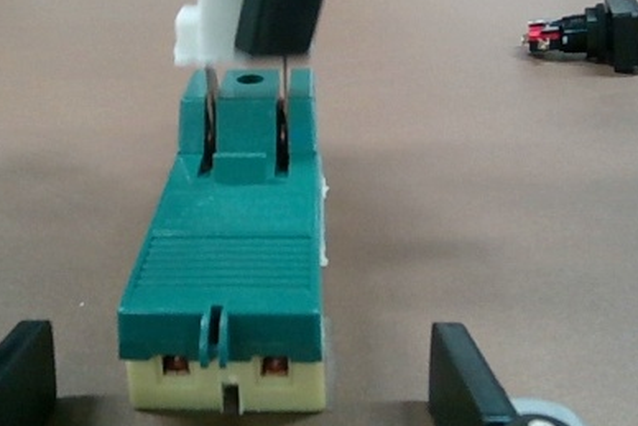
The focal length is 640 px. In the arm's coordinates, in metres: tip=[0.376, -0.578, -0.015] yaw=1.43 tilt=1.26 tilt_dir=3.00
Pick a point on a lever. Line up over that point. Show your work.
Lever: at (219, 15)
Where the gripper would land: (244, 360)
Gap right in the image ~ -0.007 m
Gap up in the image ~ 0.059 m
Image right, in the arm's axes = (cos(yaw), sin(yaw)) = (cos(1.43), sin(1.43)) = (0.140, 0.990)
Image up, in the arm's axes = (-sin(yaw), cos(yaw)) = (-0.990, 0.140)
Move = gap right * image right + gap up * image up = -0.007 * (0.140, 0.990) + 0.059 * (-0.990, 0.140) = (-0.059, 0.001) m
Goal = tip + move = (0.376, -0.578) + (-0.059, 0.001) = (0.317, -0.577) m
Length of the move = sqrt((-0.059)**2 + 0.001**2) = 0.059 m
Lined up to begin with (within 0.02 m)? 0.059 >= 0.02, so no
